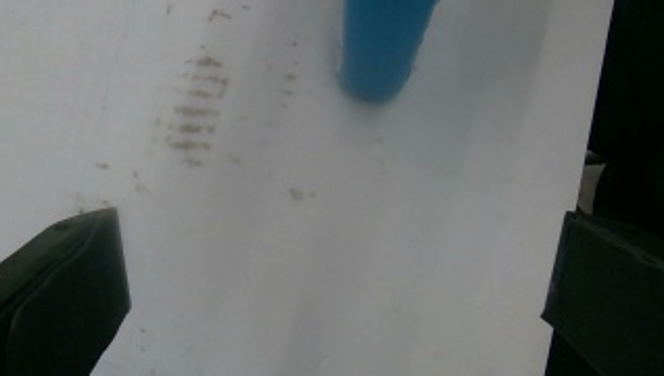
Query: Which is at a greater distance from the camera, the spot at (7, 274) or the spot at (188, 247)?
Result: the spot at (188, 247)
Query: How far into the scene is the spot at (364, 59), counting from the camera?
Result: around 24.2 centimeters
Query: For this image, determine the depth of the spot at (575, 151).
Result: around 28.7 centimeters
Query: What's the z-distance of the spot at (30, 138) from the camera?
Result: around 28.3 centimeters
Query: How far from the spot at (395, 207) is the spot at (30, 138)?
Result: around 24.1 centimeters
Query: Distance of the spot at (575, 151) relative to the spot at (364, 59)?
Result: around 14.4 centimeters
Query: How far does the spot at (385, 287) lie from the point of view of this shot?
Result: around 27.1 centimeters
